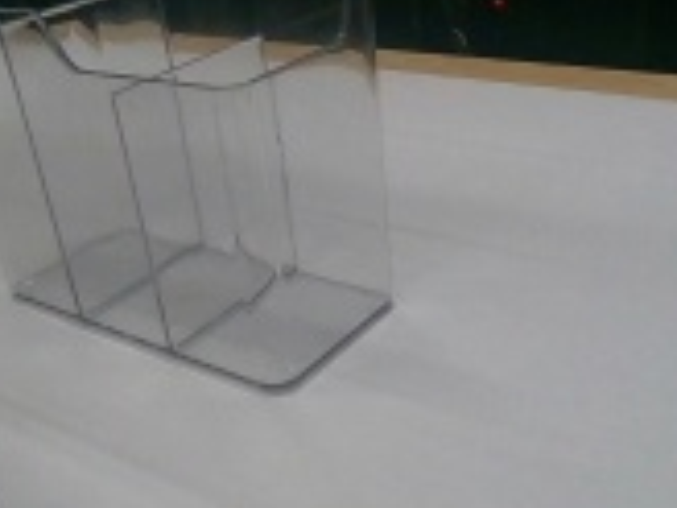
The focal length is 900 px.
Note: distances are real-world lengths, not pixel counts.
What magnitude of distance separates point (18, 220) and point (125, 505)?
11.4 centimetres

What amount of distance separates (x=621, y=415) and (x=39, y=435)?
0.500ft

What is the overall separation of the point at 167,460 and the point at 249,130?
0.086 meters

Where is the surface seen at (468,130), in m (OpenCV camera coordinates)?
(0.059, -0.056, 0.414)

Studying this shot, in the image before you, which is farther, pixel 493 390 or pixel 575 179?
pixel 575 179

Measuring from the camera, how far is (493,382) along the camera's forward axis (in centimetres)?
24.1

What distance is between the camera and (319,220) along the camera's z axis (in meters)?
0.240

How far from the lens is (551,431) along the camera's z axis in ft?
0.722

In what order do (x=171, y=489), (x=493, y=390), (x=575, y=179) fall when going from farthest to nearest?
(x=575, y=179) > (x=493, y=390) > (x=171, y=489)

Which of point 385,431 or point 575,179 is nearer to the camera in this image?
point 385,431

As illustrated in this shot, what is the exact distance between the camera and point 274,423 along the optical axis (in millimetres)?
234

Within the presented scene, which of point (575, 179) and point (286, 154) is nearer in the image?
point (286, 154)

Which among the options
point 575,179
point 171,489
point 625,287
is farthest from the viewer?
point 575,179

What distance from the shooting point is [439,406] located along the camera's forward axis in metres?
0.233

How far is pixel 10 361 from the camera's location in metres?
0.274

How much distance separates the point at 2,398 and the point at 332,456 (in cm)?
10.3

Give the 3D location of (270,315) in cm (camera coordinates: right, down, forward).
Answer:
(-1.8, 1.6, 23.5)

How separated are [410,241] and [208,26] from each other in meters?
0.101

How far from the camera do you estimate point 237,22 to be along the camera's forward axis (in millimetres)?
268

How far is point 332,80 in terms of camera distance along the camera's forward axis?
22.8 cm

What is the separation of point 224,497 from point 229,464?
0.49 inches

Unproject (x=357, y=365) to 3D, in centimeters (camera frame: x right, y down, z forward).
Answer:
(0.5, 3.2, 25.4)

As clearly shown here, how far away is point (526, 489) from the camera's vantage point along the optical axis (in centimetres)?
20.3
